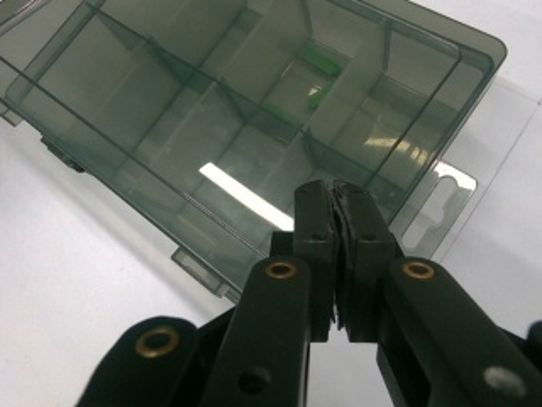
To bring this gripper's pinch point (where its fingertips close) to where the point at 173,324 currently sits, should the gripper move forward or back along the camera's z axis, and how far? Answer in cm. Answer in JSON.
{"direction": "back", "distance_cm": 5.2}

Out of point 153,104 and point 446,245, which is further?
point 153,104

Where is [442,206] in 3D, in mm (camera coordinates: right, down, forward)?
(67, 1, 138)

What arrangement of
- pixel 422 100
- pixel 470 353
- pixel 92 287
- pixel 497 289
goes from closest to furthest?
pixel 470 353 → pixel 497 289 → pixel 422 100 → pixel 92 287

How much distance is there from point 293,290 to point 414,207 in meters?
0.09

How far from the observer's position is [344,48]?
200 mm

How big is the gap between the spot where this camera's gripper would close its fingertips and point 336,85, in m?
0.07

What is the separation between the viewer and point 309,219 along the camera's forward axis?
0.09 meters

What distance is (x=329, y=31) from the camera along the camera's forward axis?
0.670 ft

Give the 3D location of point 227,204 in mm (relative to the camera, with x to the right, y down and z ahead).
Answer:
(-22, 0, 195)

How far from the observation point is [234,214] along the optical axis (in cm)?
19.3

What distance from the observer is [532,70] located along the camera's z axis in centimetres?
17.3

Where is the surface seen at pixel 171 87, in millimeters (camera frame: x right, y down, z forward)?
(-56, -66, 215)

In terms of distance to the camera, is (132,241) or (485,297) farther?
(132,241)

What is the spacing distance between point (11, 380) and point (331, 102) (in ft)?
0.71

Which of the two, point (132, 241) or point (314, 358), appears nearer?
point (314, 358)

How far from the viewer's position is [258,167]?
0.643ft

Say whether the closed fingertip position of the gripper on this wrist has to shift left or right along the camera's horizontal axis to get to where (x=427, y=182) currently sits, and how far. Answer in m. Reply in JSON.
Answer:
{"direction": "right", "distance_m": 0.044}

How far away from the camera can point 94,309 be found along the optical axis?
0.660ft

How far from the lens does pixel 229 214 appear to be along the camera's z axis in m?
0.19

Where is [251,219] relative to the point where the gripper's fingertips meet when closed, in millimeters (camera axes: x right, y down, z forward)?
(-27, 2, 78)

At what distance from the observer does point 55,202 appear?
0.22 meters

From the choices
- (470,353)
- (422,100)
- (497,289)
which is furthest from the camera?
(422,100)

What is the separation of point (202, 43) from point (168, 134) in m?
0.06

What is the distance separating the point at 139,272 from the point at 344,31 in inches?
6.76

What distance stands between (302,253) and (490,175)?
13.2 cm

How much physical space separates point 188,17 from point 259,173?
91 millimetres
